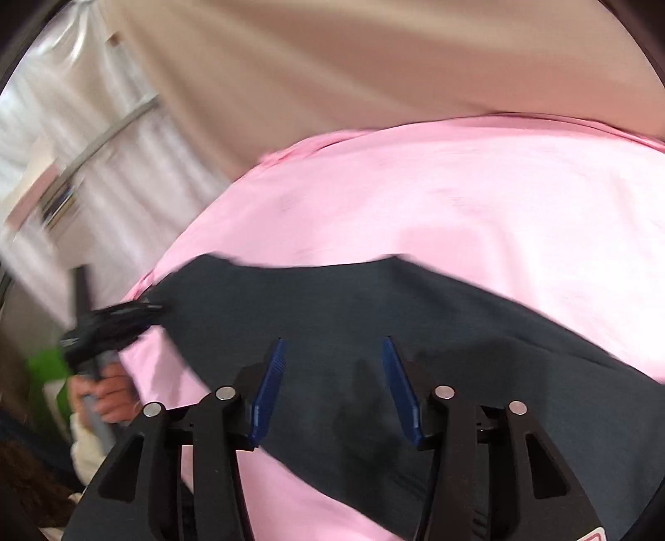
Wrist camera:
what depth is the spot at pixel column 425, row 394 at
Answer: 74mm
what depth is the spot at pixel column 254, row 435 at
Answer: 62mm
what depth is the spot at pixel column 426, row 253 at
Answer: 241mm
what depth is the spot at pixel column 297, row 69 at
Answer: 395mm
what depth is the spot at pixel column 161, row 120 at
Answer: 543mm
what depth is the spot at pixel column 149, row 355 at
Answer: 348mm
